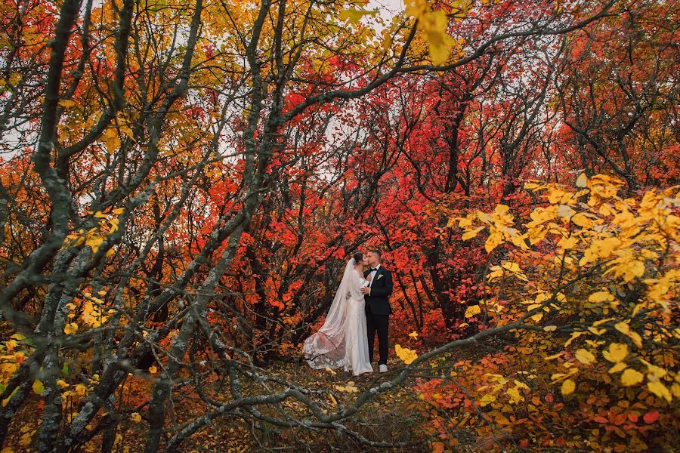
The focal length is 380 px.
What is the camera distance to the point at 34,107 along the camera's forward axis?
5543 millimetres

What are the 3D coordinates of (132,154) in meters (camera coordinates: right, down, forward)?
(-3.10, -1.08, 5.65)

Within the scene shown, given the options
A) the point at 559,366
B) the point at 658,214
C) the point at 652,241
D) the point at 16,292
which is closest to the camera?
the point at 658,214

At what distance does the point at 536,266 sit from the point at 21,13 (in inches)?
253

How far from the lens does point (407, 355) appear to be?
322 cm

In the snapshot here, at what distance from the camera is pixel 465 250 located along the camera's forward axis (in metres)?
8.18

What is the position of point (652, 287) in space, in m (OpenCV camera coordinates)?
(1.54, 0.30, 1.87)

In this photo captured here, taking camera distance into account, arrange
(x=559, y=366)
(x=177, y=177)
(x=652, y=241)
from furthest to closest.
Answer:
(x=177, y=177)
(x=559, y=366)
(x=652, y=241)

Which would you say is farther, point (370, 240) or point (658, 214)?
point (370, 240)

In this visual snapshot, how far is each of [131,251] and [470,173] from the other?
789 cm

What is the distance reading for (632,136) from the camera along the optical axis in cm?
1061

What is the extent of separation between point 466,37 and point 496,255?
4458 millimetres

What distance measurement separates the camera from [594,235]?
2.70 m

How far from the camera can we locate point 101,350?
442cm

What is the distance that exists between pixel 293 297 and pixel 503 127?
6.42m

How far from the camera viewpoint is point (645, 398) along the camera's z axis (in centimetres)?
349

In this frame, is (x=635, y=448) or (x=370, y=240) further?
(x=370, y=240)

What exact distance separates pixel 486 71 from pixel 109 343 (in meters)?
8.04

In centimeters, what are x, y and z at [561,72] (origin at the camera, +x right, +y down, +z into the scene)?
(457, -318, 780)

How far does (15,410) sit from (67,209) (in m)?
2.32

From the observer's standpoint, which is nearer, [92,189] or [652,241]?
[652,241]

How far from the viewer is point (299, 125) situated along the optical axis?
8.30 m

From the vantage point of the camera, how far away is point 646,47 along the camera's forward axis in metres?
8.30
